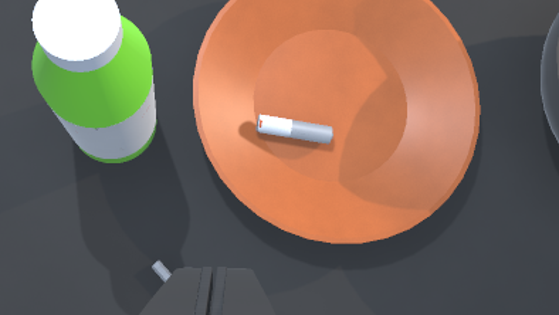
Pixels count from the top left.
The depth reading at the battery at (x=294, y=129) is 14 inches.
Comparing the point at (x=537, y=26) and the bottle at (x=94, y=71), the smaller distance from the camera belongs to the bottle at (x=94, y=71).
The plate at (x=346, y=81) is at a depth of 15 inches.
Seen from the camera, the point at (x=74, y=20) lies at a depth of 8 inches.
